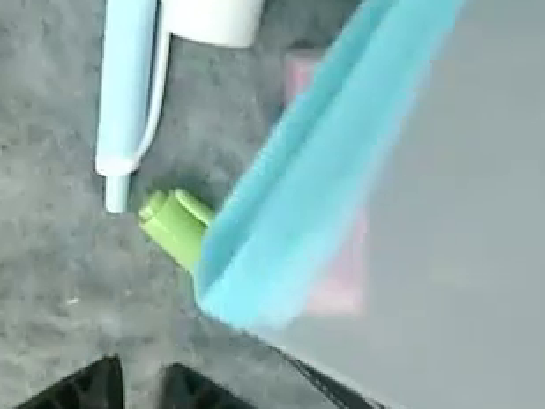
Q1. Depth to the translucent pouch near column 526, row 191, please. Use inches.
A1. About 7.5 inches

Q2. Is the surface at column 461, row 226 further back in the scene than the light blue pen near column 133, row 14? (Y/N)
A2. Y

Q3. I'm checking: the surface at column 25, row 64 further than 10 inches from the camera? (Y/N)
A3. N

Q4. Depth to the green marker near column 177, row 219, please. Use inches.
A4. About 7.0 inches

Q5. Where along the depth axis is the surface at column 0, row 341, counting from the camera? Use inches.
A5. About 7.7 inches

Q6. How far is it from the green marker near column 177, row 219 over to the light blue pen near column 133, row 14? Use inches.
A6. About 1.8 inches

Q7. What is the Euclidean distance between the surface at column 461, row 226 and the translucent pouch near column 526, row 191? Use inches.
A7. About 0.6 inches

